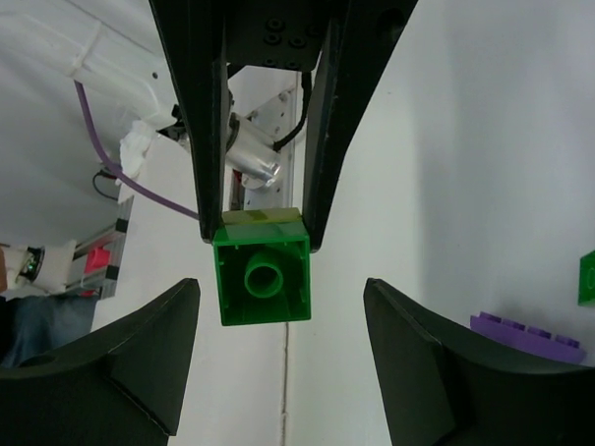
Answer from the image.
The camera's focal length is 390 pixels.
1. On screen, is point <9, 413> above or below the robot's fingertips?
below
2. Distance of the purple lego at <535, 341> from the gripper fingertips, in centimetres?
19.0 centimetres
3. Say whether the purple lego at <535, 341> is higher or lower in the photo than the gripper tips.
lower
